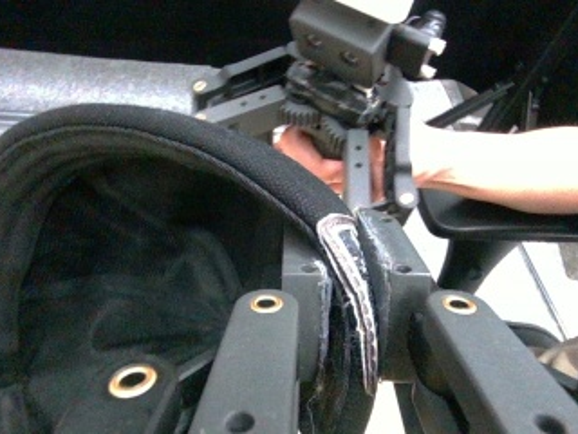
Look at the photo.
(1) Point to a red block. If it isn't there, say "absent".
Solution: absent
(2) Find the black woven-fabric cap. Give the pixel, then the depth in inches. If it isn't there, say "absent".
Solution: (138, 254), 6.7 inches
